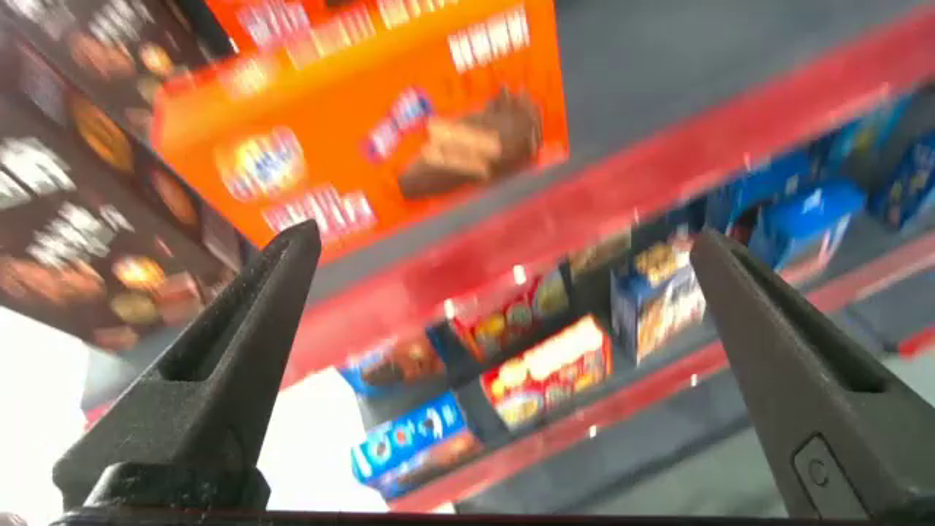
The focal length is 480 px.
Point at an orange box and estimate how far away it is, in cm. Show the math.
Pixel: (348, 130)
Opposite edges: (199, 192), (555, 42)
Size in pixels = sqrt((555 - 199)**2 + (192 - 42)**2) = 386 px
Actual size ~ 15.4 cm
Distance = focal length * actual size / size in pixels = 480 * 15.4 / 386 = 19.2 cm
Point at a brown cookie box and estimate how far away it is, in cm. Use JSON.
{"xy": [105, 271], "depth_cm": 19.5}
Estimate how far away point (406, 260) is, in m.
0.230
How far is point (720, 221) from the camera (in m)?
0.542
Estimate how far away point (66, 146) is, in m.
0.154
